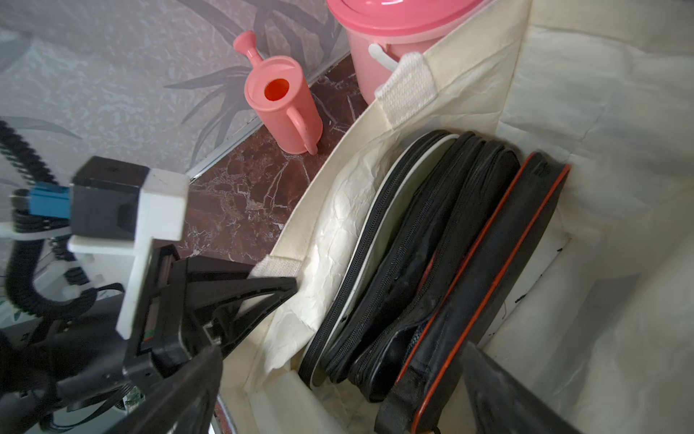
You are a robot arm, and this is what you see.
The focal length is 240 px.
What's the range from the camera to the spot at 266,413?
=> roughly 187 millimetres
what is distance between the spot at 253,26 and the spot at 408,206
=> roughly 440 millimetres
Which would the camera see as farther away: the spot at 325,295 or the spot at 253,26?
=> the spot at 253,26
